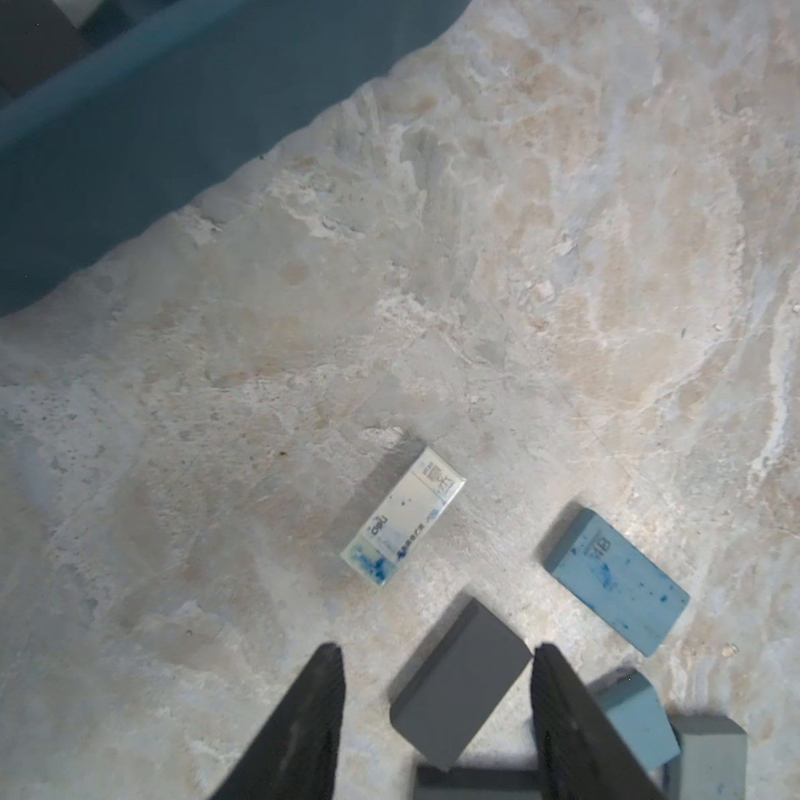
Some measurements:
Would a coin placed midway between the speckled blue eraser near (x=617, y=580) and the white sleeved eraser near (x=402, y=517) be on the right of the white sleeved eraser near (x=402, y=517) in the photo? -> yes
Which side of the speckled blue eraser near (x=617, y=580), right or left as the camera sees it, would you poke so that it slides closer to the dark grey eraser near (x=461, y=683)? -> right
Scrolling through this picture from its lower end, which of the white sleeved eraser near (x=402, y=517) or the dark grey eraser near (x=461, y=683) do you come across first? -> the dark grey eraser
